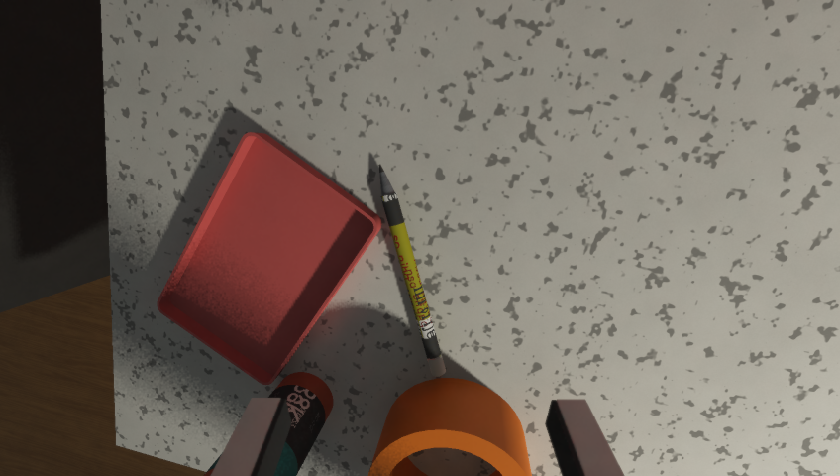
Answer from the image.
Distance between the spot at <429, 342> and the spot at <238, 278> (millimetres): 138 mm
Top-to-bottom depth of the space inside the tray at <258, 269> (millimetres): 10 mm
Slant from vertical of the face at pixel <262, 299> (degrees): 90 deg
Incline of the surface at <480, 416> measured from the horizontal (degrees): 90 deg
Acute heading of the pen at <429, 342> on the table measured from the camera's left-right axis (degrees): 75 deg
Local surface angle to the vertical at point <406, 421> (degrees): 0 deg
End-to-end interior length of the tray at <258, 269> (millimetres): 143 mm
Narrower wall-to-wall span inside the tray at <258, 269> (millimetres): 94 mm
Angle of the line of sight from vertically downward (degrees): 16 deg
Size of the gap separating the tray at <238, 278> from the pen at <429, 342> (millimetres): 5 mm
